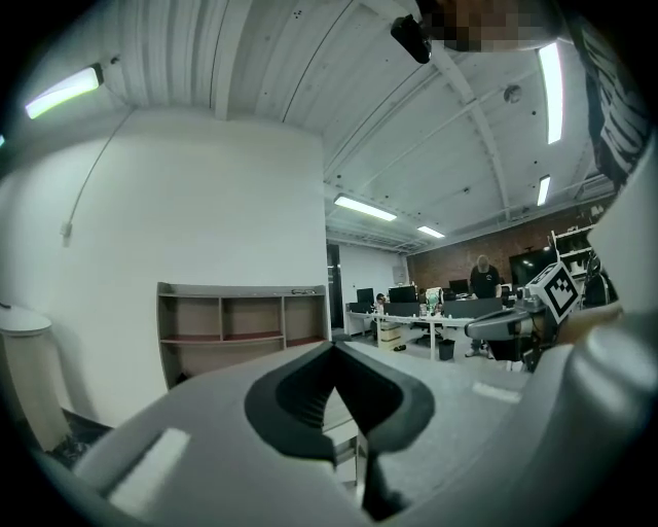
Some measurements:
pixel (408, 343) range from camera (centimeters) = 313
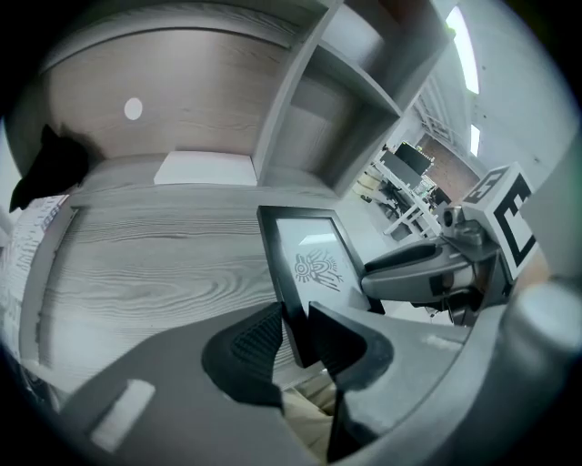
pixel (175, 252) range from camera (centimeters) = 14
